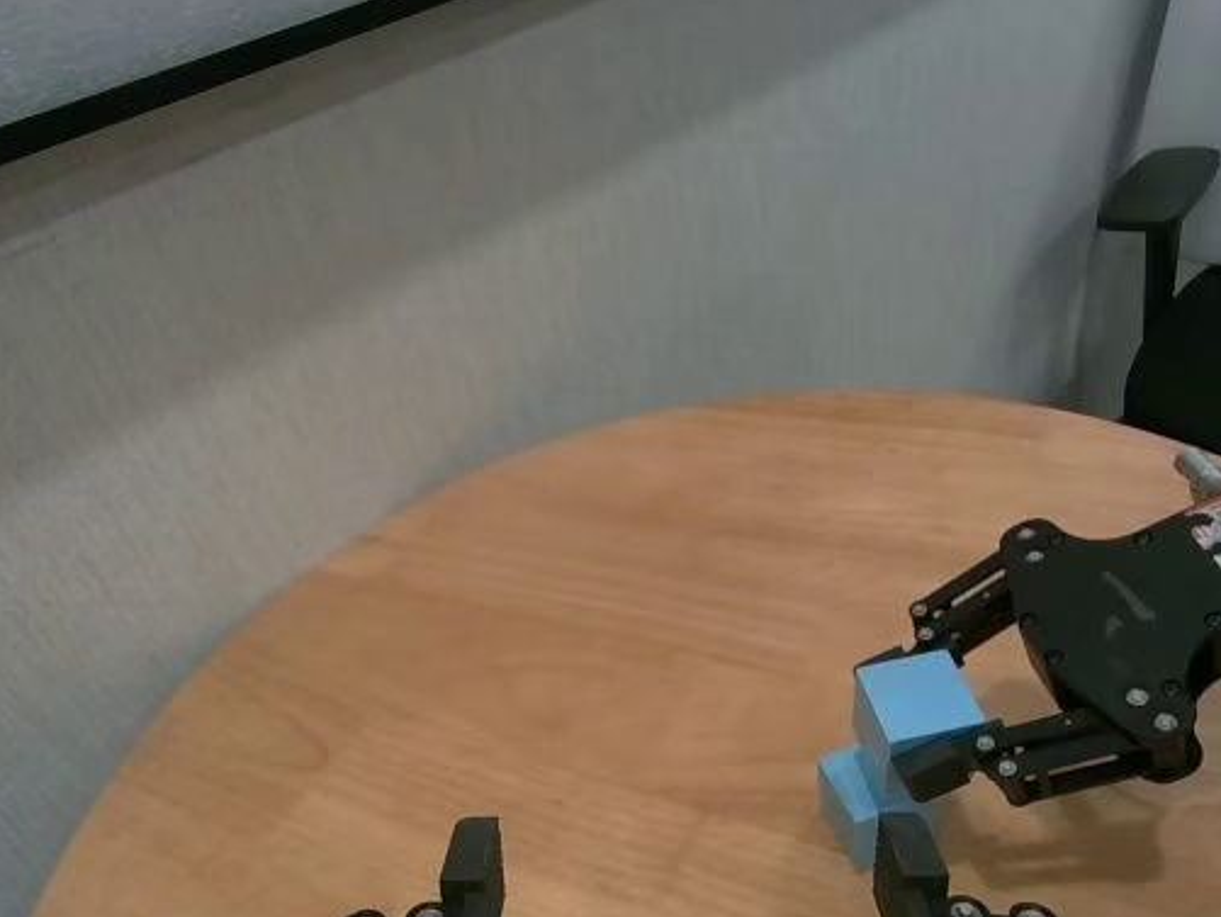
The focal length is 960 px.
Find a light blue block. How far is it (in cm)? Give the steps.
Location: (913, 699)
Edges: (856, 736), (967, 681)
Size in pixels = sqrt((967 - 856)**2 + (736 - 681)**2) = 124 px
Actual size ~ 3.9 cm
Distance = focal length * actual size / size in pixels = 960 * 3.9 / 124 = 30.2 cm
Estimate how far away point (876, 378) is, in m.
0.957
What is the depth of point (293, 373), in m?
0.487
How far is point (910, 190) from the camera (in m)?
0.882
